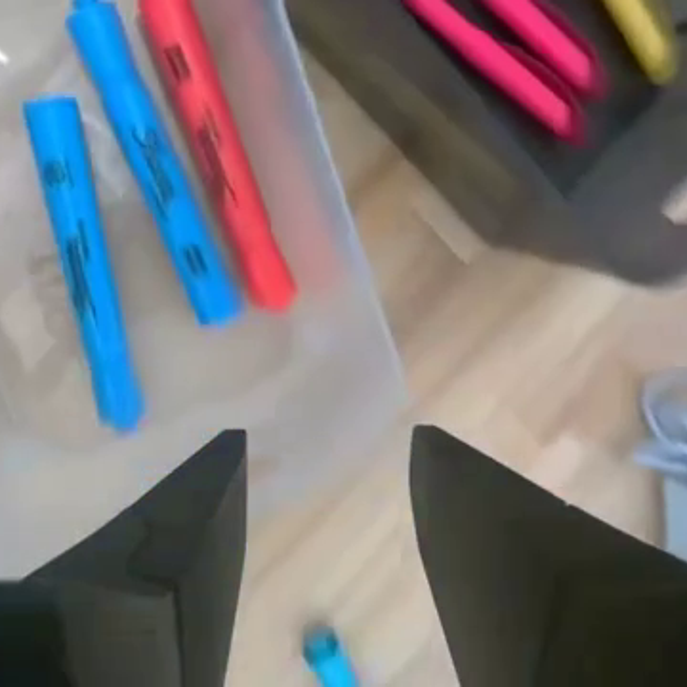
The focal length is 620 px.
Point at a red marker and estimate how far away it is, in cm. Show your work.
Position in the image: (184, 58)
Edge pixels: (197, 161), (241, 144)
Size in the image = √((241 − 197)² + (161 − 144)²) = 47 px
Actual size ≈ 1.7 cm
Depth = focal length × actual size ÷ size in the image = 620 × 1.7 ÷ 47 = 22.4 cm
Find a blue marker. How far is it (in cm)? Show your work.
Position in the image: (102, 60)
Edge pixels: (132, 169), (174, 151)
Size in the image = √((174 − 132)² + (169 − 151)²) = 46 px
Actual size ≈ 1.6 cm
Depth = focal length × actual size ÷ size in the image = 620 × 1.6 ÷ 46 = 21.6 cm
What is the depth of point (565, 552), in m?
0.063
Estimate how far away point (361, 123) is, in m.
0.251
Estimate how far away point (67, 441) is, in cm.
24.8
